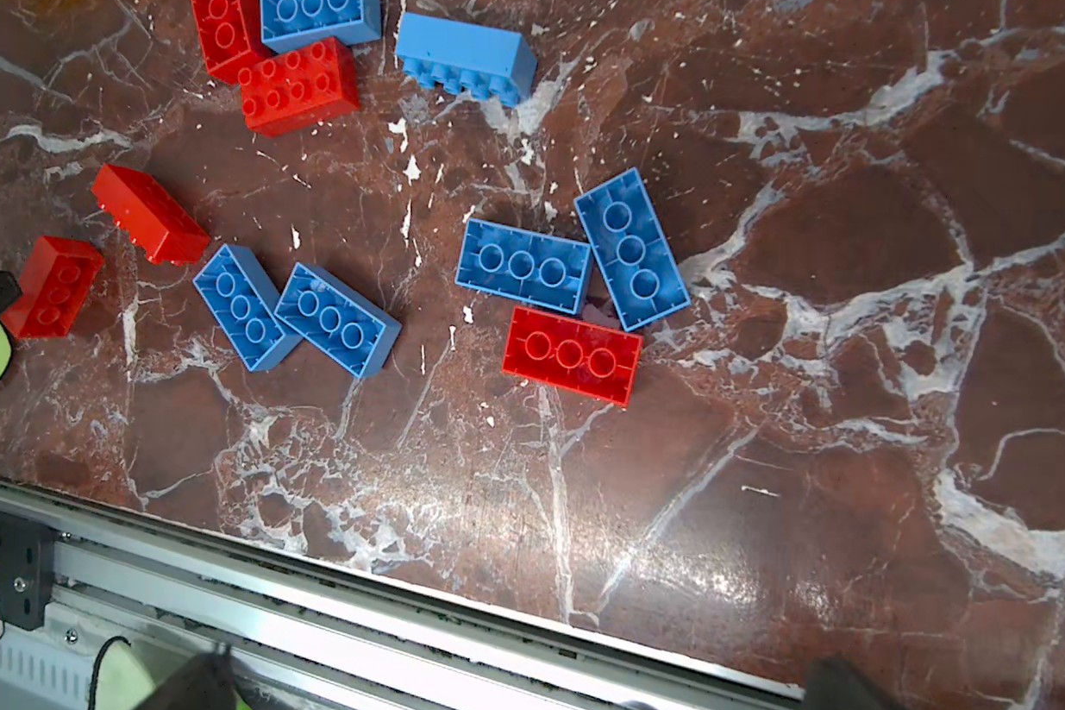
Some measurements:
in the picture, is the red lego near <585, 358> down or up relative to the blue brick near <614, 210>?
down
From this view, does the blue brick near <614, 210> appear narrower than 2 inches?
yes
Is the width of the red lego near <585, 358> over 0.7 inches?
yes
